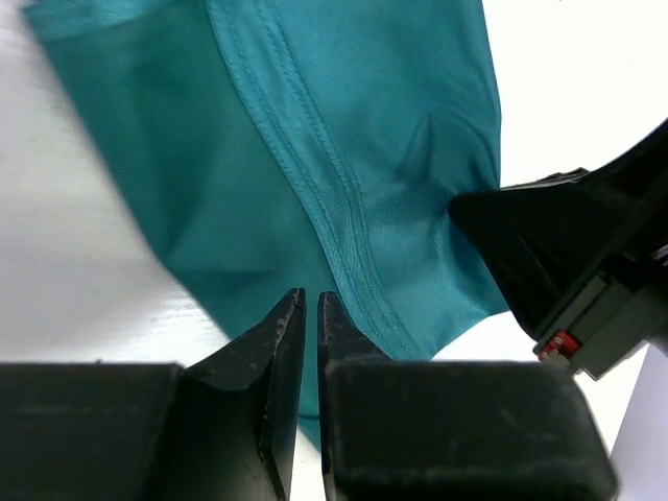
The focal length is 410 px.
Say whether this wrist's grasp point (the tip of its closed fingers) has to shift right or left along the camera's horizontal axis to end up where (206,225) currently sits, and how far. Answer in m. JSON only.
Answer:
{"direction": "left", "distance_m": 0.041}

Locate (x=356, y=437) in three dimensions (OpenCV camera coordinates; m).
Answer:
(0.003, 0.015, 0.034)

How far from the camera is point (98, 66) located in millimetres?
127

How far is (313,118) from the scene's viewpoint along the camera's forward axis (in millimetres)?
171

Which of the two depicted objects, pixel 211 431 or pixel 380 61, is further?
pixel 380 61

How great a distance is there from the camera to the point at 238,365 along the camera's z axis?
0.080 m

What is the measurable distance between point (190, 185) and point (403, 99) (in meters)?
0.107

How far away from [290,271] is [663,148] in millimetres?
137

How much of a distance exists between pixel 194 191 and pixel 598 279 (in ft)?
0.466

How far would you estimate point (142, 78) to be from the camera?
134 mm

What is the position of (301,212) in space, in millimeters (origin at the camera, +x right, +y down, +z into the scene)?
(-11, -18, 178)

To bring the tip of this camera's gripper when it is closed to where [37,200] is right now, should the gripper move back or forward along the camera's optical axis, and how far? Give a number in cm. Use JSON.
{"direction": "back", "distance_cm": 2.2}

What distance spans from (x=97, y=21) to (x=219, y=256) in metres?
0.087

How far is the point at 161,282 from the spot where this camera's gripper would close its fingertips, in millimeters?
58

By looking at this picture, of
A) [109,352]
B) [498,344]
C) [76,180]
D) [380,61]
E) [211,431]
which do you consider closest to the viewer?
[211,431]

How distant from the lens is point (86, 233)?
138 mm

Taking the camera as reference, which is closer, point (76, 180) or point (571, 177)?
point (76, 180)

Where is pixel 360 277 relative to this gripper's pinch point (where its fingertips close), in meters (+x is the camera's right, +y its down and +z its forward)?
(0.023, -0.005, 0.056)

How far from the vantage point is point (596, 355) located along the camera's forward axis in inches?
5.37

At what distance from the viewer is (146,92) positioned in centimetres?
13.6

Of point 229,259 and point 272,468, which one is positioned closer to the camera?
point 272,468

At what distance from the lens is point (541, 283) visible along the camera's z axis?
0.169m

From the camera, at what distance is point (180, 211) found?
15.2 cm

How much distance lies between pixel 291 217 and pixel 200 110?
0.182 feet

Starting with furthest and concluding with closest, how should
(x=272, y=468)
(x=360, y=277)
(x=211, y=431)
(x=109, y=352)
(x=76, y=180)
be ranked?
(x=360, y=277) > (x=109, y=352) > (x=76, y=180) > (x=272, y=468) > (x=211, y=431)

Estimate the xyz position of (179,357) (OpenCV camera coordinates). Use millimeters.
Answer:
(-61, 43, 169)

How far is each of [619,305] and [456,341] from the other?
0.507 feet
